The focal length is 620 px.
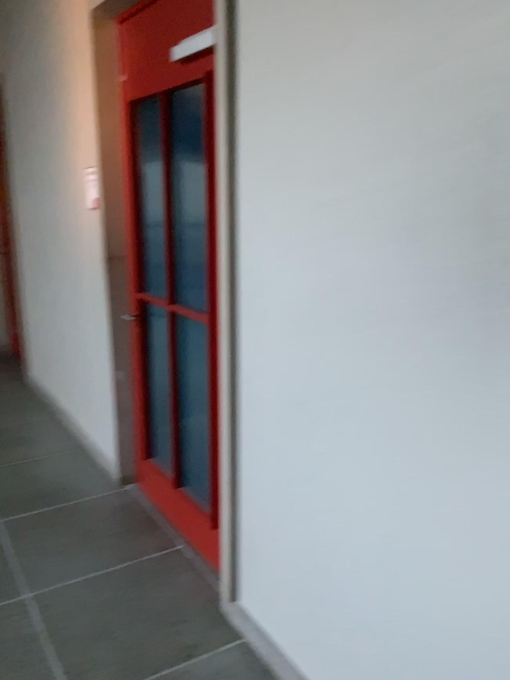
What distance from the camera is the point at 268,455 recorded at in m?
2.13

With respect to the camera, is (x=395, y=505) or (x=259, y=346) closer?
(x=395, y=505)

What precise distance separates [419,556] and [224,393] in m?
0.95

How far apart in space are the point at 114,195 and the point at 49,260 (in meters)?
1.59

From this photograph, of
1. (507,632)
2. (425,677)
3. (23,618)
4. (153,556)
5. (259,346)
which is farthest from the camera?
(153,556)

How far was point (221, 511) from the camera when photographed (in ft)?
7.71

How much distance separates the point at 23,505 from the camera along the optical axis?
3.20 meters

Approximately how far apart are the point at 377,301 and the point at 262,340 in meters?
0.59

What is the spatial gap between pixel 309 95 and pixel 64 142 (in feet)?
9.15

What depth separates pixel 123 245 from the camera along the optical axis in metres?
3.34

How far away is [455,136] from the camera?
1278 mm

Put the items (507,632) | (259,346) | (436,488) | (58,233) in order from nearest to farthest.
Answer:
(507,632)
(436,488)
(259,346)
(58,233)

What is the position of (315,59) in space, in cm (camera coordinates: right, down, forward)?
(16, -73, 164)

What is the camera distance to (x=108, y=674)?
2095mm

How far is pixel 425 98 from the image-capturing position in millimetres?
1332

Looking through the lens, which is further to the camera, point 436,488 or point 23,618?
point 23,618

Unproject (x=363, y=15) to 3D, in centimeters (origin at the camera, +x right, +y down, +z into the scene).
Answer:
(25, -76, 146)

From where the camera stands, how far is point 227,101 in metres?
2.01

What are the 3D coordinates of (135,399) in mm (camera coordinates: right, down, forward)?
(-648, 323, 3387)

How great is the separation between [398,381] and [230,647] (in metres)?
1.29

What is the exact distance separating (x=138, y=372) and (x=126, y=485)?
655mm

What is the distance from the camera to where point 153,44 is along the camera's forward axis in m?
2.75

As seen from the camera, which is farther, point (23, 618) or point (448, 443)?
point (23, 618)
